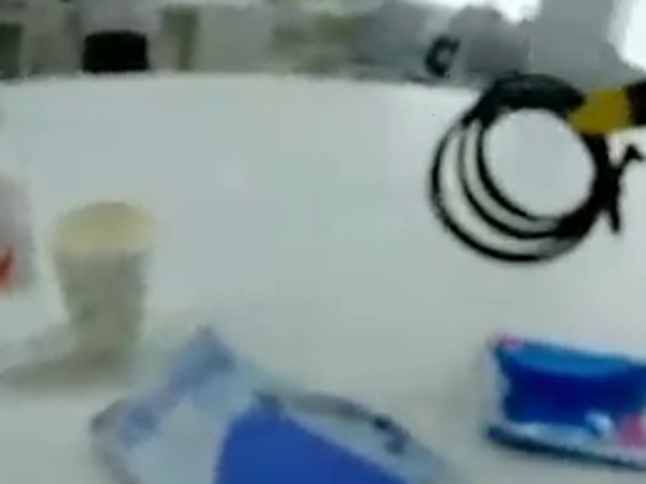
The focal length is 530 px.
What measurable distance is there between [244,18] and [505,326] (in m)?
2.98

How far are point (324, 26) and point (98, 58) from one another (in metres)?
1.42

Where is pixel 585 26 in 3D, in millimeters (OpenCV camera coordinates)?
(1497, -1307, 2647)

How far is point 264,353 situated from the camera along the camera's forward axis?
0.34 meters

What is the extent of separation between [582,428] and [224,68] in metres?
3.10

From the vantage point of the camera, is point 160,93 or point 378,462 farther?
point 160,93

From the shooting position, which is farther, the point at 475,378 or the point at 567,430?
the point at 475,378

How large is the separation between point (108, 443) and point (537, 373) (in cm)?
25.8

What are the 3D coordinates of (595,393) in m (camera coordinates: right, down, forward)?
(0.182, 0.098, 0.309)

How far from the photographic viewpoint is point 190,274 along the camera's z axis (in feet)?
1.34

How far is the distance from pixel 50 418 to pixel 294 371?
0.15m

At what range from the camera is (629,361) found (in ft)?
1.03

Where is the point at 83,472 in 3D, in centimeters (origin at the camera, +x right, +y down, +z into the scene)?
(-12.5, 11.5, 23.4)

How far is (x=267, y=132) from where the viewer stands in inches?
29.60

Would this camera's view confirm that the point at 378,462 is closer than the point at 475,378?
Yes

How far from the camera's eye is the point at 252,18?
2979 millimetres

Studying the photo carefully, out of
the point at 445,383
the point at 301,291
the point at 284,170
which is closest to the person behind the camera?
the point at 445,383

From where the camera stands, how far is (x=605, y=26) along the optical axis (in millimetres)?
2514

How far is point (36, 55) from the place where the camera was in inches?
58.84

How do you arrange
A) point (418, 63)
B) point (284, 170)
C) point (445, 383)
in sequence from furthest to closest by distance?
point (418, 63)
point (284, 170)
point (445, 383)

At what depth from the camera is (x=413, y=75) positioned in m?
2.59

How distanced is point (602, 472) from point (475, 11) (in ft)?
9.58

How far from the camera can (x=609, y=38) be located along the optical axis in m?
2.49
